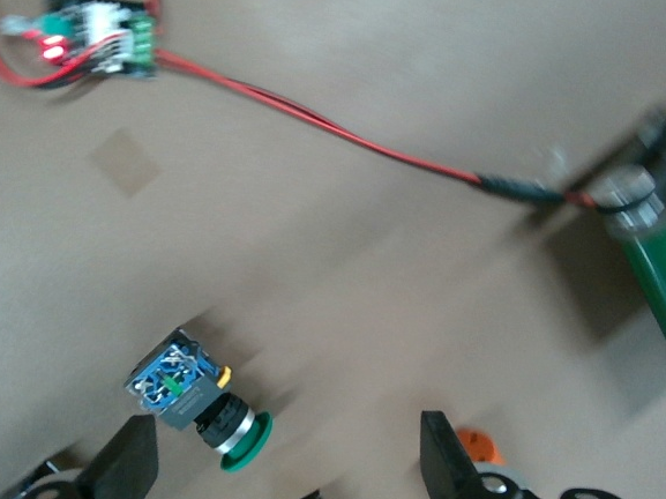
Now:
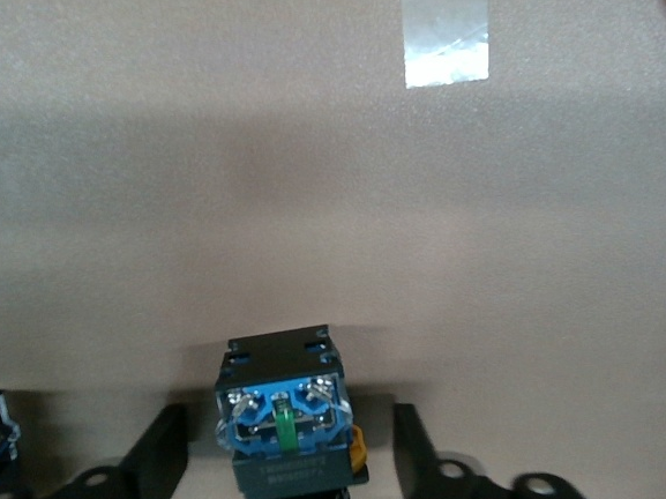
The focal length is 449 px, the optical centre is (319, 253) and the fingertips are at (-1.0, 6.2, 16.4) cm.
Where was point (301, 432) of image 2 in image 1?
[179, 381]
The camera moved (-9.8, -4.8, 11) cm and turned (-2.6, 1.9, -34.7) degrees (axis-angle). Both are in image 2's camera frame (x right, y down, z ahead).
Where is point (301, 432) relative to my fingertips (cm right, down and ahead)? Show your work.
Match in image 1: (179, 381)
Lens distortion: small
Without the rotation = (179, 381) rotated by (2.6, -1.9, 34.7) degrees = (122, 255)
Parallax in x = 122 - 301 = -179 px
Pixels from centre = 122 - 319 = -197 px
Depth = (focal length × move right - pixels from centre × move ahead) / parallax = (449 × (-9.8) - (-197) × 11) / (-179) = (-4400.2 - (-2167)) / (-179) = -2233.2 / (-179) = 12.5 cm
Right of the camera = (x - centre x) × depth / focal length = (301 - 319) × 12.5 / 449 = -0.5 cm
Down from the camera = (y - centre y) × depth / focal length = (432 - 253) × 12.5 / 449 = 5.0 cm
From the fingertips = (right, down, depth) - fingertips = (-0.5, 5.0, 12.5) - (-1.0, 6.2, 16.4) = (0.5, -1.2, -3.9) cm
If I closed now, would that point be between the fingertips? maybe
